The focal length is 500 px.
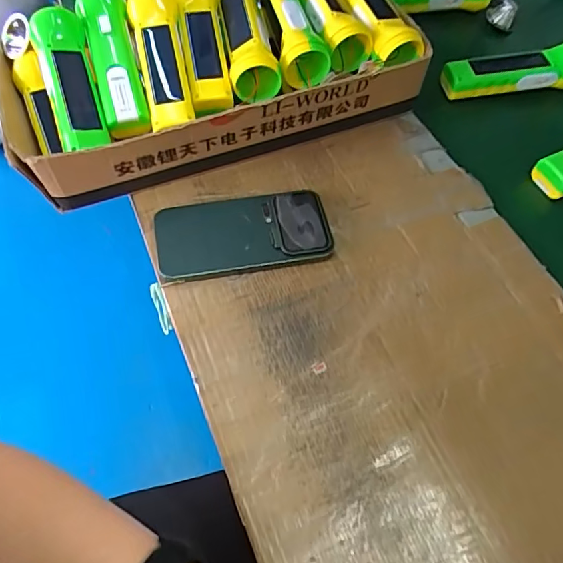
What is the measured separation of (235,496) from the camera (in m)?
0.365

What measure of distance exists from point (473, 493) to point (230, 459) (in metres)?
0.179

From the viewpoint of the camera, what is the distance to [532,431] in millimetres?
400

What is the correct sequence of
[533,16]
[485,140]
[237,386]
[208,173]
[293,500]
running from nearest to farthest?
1. [293,500]
2. [237,386]
3. [208,173]
4. [485,140]
5. [533,16]

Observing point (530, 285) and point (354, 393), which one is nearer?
point (354, 393)

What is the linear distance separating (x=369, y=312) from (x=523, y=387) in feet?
0.443

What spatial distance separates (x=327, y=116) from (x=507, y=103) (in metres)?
0.260

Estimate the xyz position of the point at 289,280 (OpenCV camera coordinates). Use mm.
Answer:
(7, -1, 456)

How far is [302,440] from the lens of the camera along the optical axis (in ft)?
1.268

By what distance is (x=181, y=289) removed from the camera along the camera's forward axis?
44.6cm

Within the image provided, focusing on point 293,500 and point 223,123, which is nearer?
point 293,500

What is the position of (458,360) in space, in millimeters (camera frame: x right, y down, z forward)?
(148, 66, 428)

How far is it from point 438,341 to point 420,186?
0.176 meters

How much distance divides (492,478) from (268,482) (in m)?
0.166

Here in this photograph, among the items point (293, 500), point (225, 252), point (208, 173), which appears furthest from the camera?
point (208, 173)

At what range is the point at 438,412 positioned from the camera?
40.4 centimetres

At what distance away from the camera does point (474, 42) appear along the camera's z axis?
2.375ft

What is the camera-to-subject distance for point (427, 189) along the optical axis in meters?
0.522

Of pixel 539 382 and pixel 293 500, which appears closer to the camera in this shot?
pixel 293 500

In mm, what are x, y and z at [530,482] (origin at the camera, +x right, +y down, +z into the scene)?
(183, 148, 383)

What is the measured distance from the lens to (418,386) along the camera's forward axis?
41.3 centimetres

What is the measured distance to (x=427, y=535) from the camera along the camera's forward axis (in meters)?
0.360

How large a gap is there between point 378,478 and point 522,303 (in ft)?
0.690
